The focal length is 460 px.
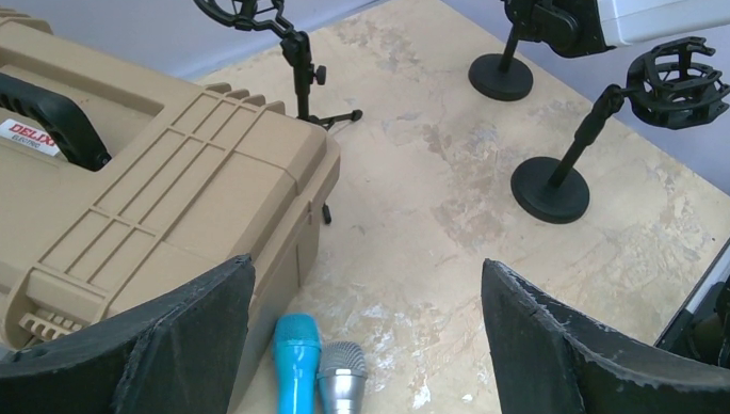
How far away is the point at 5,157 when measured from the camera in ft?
1.101

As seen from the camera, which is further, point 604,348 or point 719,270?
point 719,270

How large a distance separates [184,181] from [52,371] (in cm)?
28.8

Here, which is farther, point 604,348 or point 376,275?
point 376,275

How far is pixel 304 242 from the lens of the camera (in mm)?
456

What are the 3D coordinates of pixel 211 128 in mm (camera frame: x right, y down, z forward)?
(-120, -62, 366)

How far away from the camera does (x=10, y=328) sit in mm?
288

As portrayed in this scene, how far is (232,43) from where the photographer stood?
29.67 inches

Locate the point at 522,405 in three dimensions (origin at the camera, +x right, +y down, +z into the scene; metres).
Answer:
(0.036, 0.045, 0.103)

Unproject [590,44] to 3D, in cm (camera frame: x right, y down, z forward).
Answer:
(21.9, -15.7, 42.4)

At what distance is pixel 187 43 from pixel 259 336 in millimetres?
488

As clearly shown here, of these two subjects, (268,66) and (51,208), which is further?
(268,66)

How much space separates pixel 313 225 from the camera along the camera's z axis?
46.1 cm

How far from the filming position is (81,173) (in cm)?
33.1

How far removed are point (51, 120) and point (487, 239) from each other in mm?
465

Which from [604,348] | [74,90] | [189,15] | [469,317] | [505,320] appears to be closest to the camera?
[604,348]

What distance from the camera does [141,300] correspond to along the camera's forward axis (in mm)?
281

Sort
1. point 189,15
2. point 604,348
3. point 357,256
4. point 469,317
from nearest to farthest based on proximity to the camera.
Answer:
point 604,348
point 469,317
point 357,256
point 189,15

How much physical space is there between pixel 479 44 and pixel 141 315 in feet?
2.738

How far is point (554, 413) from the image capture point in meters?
0.083

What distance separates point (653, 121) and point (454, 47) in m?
0.433

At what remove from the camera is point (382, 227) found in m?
0.582

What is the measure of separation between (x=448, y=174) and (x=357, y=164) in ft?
0.420
